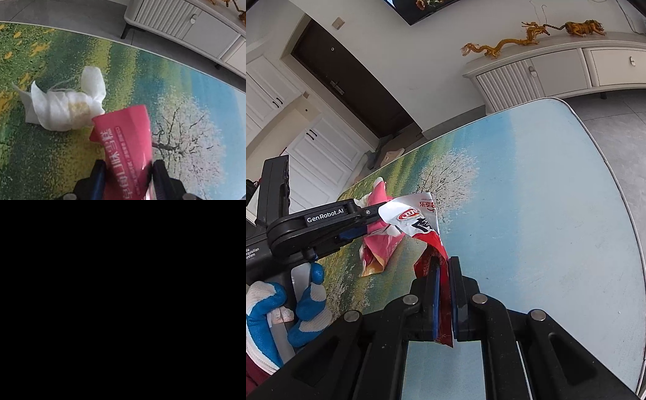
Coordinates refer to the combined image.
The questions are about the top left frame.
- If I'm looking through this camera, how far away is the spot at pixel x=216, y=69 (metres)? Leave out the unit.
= 1.169
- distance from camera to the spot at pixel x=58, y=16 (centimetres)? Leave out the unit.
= 98.6
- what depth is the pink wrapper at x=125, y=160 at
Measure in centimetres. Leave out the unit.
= 10.5
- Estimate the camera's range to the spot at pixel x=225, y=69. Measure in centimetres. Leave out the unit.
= 123.7
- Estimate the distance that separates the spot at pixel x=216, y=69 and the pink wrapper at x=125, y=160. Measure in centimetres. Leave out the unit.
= 129.5
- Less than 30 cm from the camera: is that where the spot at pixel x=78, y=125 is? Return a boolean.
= True
